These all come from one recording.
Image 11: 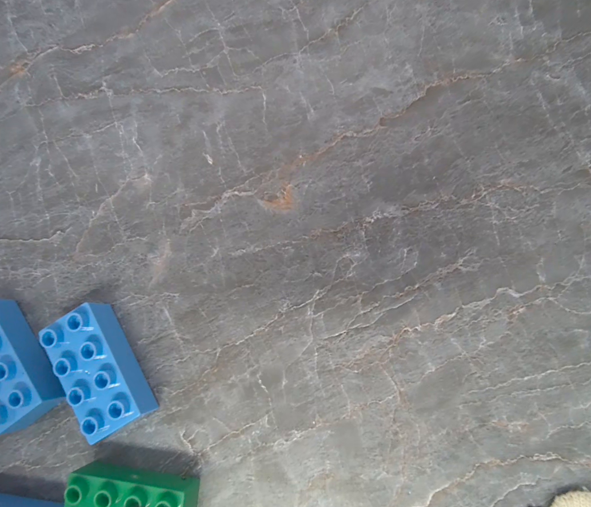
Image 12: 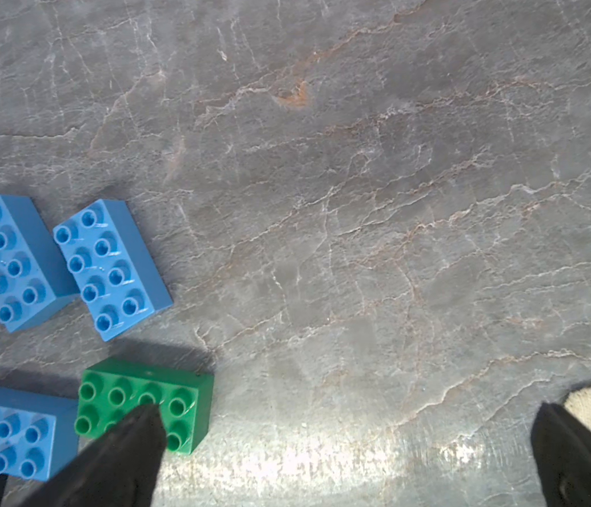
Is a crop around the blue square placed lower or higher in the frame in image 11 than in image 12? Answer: lower
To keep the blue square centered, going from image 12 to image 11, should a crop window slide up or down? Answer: down
